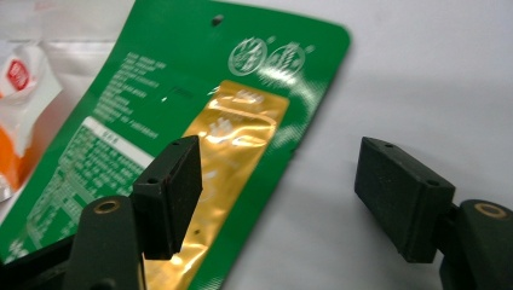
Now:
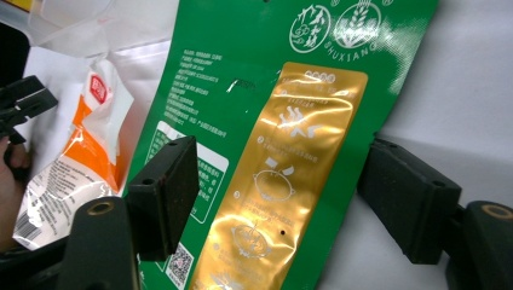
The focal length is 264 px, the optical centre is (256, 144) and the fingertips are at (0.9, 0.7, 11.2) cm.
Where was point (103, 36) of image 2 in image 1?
[37, 23]
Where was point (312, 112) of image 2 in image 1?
[240, 126]
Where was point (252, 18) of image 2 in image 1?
[199, 38]
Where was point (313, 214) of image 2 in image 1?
[230, 214]
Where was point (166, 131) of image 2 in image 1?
[93, 127]
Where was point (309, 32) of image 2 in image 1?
[246, 59]
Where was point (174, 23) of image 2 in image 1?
[122, 27]
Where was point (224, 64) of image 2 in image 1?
[166, 72]
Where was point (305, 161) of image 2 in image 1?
[227, 167]
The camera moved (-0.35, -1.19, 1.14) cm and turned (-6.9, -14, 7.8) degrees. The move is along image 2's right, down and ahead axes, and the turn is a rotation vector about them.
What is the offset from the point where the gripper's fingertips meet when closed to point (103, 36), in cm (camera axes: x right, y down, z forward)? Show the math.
In image 1: (37, 23)
Lens distortion: small
With the camera's turn undone = (37, 23) rotated by (6.9, 14, -7.8) degrees = (107, 30)
Disparity in y = 30 − 36 = -6 px, too small to triangulate
Depth by eye ≈ 22.1 cm
Right of the camera ≈ -12.9 cm
Down from the camera ≈ -9.2 cm
Offset = (right, down, depth) − fingertips = (-12.9, -9.2, 22.1) − (0.9, 0.7, 11.2) = (-13.8, -9.9, 10.9) cm
Between the fingers? no
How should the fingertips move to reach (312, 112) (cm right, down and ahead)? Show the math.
In image 1: (240, 126)
Lens distortion: small
With the camera's turn undone = (240, 126) rotated by (6.9, 14, -7.8) degrees = (301, 91)
Disparity in y = 91 − 112 = -21 px
Pixels from centre = 91 − 144 = -53 px
Depth = (focal length × move down − pixels from centre × move ahead) / disparity = (264 × (-1.19) − (-53) × 1.14) / (-21) = (-314.16 − (-60.42)) / (-21) = -253.74 / (-21) = 12.1 cm
Right of the camera = (x − centre x) × depth / focal length = (312 − 256) × 12.1 / 264 = 2.6 cm
Down from the camera = (y − centre y) × depth / focal length = (112 − 144) × 12.1 / 264 = -1.5 cm
Offset = (right, down, depth) − fingertips = (2.6, -1.5, 12.1) − (0.9, 0.7, 11.2) = (1.7, -2.2, 0.9) cm
Between the fingers? maybe
